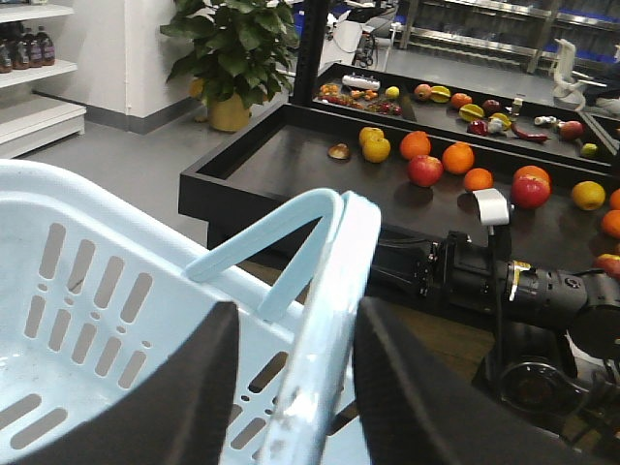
**Question:** What's the distance from my viewpoint to point (370, 94)? A rough figure will do.
**Answer:** That's 205 centimeters.

**Question:** Locate any oranges and estimate the distance from the camera (cm). If something is missing from the image, reply "skip".
**Answer:** (457, 158), 141 centimeters

**Question:** How far is point (106, 148) located from point (333, 149)? A rough figure will do.
**Answer:** They're about 178 centimeters apart.

**Question:** Distance from point (557, 171) to the black tabletop near (292, 160)? A rough figure will do. If something is missing from the image, reply "skip".
**Answer:** It's about 81 centimeters.

**Question:** Identify the one closer to the camera: the dark red fruit near (491, 106) or point (223, 121). If something is missing from the image, reply "skip".
**Answer:** Looks like the dark red fruit near (491, 106).

